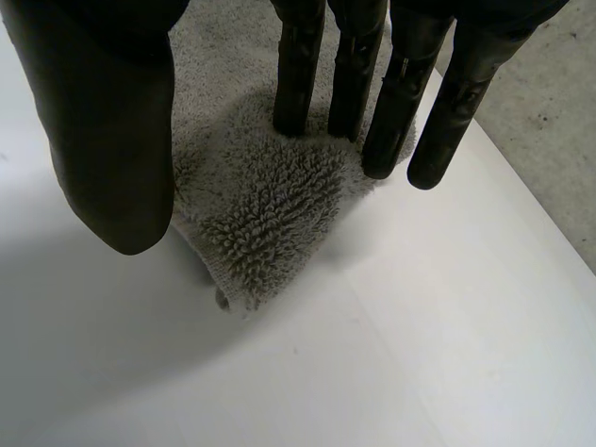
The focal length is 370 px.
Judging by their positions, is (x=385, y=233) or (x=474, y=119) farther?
(x=474, y=119)

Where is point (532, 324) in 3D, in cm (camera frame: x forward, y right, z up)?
(30.0, 19.0, -8.2)

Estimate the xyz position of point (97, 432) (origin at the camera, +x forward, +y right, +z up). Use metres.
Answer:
(0.100, -0.055, -0.057)

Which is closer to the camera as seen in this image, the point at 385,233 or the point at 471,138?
the point at 385,233

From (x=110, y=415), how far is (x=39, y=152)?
0.301 feet

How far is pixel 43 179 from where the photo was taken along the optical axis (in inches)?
4.92

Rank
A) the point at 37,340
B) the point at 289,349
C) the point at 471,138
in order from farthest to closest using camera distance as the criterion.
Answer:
the point at 471,138 → the point at 289,349 → the point at 37,340

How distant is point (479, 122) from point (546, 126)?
9.8cm

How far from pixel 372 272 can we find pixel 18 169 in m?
0.165

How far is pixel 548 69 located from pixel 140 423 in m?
0.687

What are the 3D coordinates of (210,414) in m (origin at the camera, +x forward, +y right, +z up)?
(0.117, -0.028, -0.060)

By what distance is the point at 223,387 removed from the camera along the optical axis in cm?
12.3

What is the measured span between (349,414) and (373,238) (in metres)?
0.106

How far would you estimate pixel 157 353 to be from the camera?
0.117 metres

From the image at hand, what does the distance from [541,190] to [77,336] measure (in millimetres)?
673

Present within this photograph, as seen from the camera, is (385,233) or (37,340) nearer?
(37,340)

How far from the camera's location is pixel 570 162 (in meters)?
0.564

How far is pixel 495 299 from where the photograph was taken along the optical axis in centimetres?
28.2

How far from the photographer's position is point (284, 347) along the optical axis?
0.146m

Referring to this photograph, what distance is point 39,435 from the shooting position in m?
0.094

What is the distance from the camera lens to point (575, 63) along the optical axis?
1.767 feet

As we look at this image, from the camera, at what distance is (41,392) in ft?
0.318

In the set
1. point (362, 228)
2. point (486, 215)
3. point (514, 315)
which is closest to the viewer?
point (362, 228)
